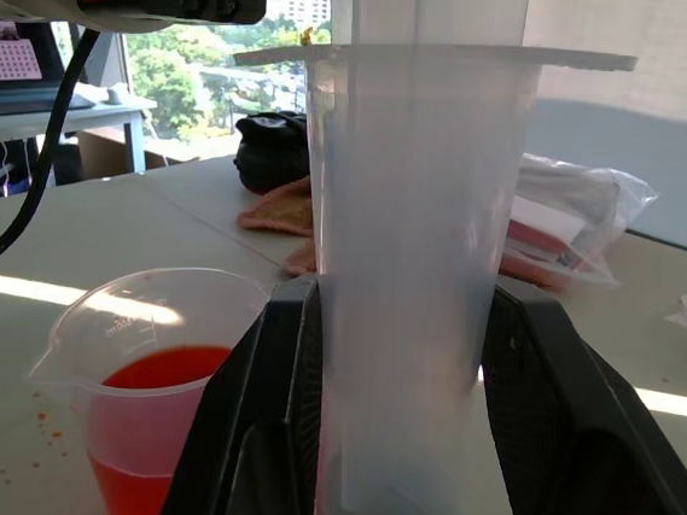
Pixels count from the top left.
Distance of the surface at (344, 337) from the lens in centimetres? Roughly 9 centimetres.
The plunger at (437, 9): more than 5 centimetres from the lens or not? Yes
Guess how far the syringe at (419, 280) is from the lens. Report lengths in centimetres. I'd say 8 centimetres.
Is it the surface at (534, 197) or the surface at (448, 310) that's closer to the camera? the surface at (448, 310)
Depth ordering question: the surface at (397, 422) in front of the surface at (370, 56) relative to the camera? No
